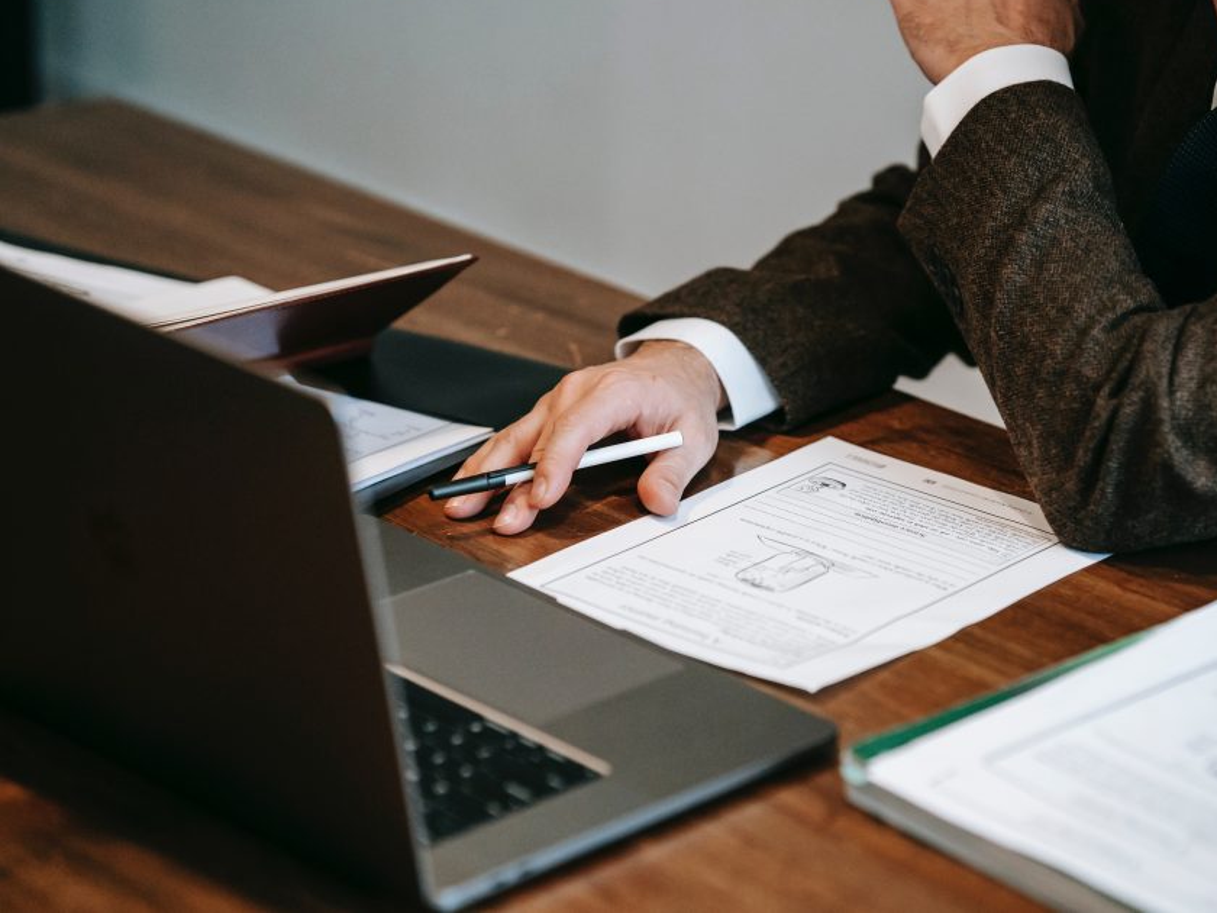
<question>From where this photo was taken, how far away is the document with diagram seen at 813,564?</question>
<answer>4.5 ft</answer>
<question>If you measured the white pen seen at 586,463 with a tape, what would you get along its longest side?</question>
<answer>0.5 ft</answer>
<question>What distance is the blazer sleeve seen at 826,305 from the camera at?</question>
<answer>5.4 ft</answer>
